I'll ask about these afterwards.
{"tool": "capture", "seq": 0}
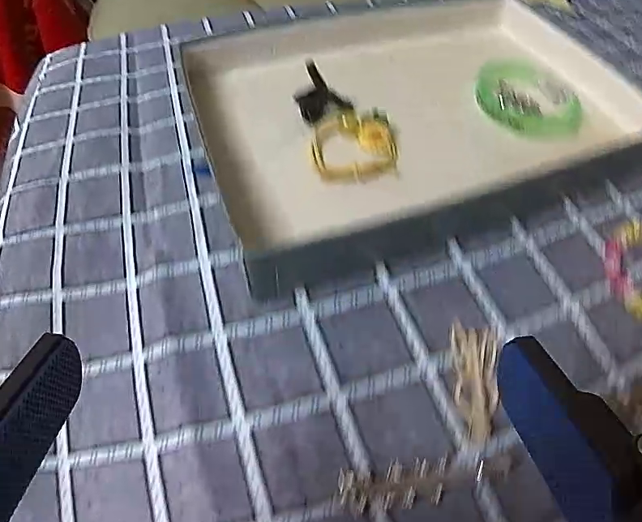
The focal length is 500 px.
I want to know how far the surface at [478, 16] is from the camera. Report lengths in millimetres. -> It's 381 mm away.
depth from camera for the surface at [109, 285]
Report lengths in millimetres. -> Roughly 228 mm from the viewpoint.
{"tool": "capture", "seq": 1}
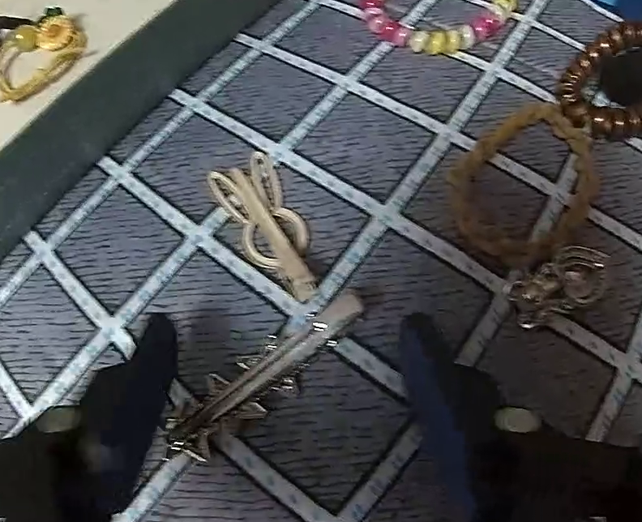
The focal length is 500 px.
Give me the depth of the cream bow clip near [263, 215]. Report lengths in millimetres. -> About 149 mm.
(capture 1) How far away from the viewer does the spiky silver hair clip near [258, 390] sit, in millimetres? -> The spiky silver hair clip near [258, 390] sits about 126 mm away.
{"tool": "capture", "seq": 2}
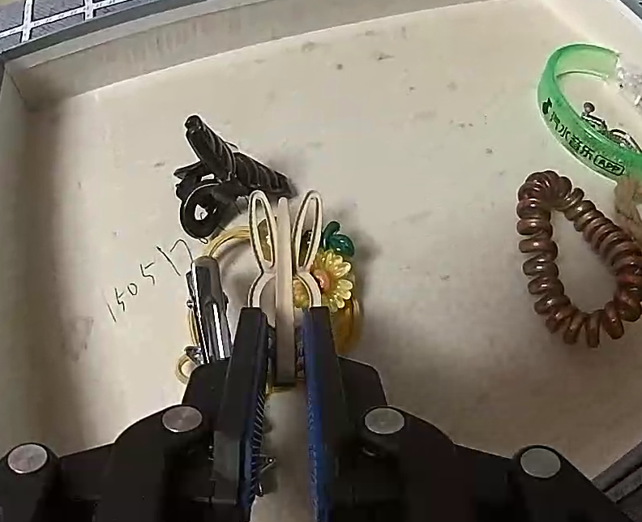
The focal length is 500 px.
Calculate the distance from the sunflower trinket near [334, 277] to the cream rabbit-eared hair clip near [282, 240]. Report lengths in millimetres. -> Around 19 mm.
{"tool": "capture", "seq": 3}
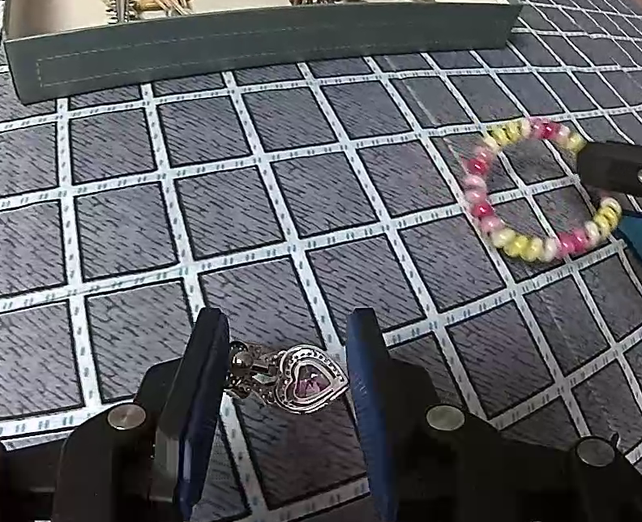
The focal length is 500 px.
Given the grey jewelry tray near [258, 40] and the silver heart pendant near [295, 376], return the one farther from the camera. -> The grey jewelry tray is further.
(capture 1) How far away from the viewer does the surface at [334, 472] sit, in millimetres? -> The camera is 117 mm from the surface at [334, 472].
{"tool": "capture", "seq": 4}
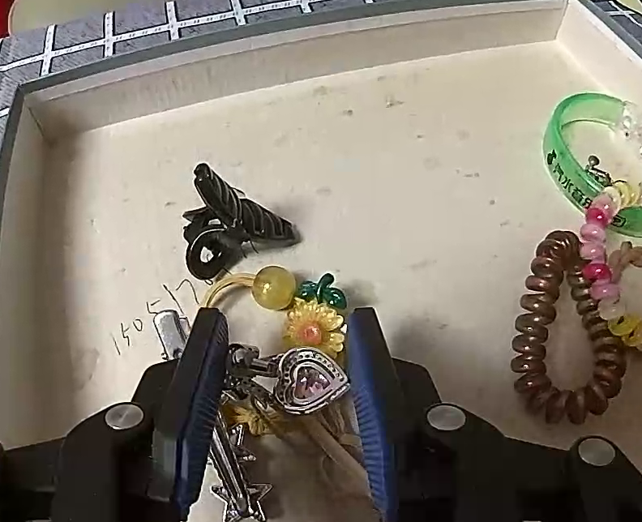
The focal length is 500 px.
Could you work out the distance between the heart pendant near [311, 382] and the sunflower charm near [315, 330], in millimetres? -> Best guess: 17 mm.
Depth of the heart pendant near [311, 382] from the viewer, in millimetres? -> Estimated at 133 mm.
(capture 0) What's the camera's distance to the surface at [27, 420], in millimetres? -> 80 mm, roughly.
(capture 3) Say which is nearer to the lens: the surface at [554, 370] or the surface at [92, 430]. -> Should be the surface at [92, 430].
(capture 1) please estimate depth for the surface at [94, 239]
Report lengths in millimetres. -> It's about 153 mm away.
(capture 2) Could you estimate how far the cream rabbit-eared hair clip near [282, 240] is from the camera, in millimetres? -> Around 144 mm.
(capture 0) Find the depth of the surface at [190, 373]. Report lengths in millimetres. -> The depth is 200 mm.
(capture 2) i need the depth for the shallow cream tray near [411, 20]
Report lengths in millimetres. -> I'd estimate 218 mm.
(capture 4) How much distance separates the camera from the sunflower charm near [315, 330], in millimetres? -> Approximately 144 mm.
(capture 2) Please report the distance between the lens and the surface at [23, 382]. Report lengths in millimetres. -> Roughly 119 mm from the viewpoint.
